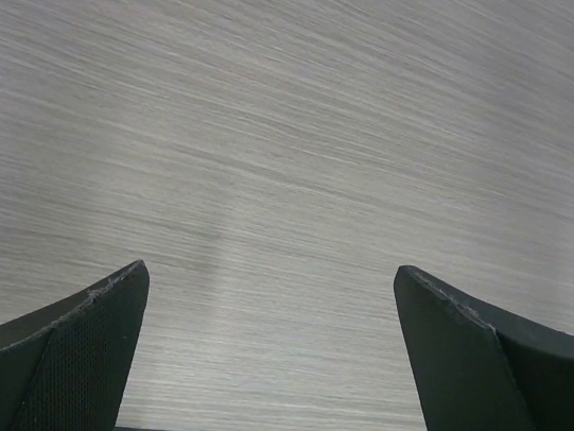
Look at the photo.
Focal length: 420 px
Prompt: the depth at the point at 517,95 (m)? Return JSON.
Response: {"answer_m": 0.499}

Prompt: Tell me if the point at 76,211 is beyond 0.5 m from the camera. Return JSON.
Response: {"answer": false}

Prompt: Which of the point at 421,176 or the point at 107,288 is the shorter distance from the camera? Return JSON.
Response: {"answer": "point at 107,288"}

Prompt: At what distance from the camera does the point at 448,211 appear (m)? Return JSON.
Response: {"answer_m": 0.446}

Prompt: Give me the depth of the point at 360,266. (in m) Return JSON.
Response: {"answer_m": 0.403}

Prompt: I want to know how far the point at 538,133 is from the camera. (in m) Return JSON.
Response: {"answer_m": 0.505}

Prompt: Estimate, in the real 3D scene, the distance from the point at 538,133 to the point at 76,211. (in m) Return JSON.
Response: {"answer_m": 0.513}

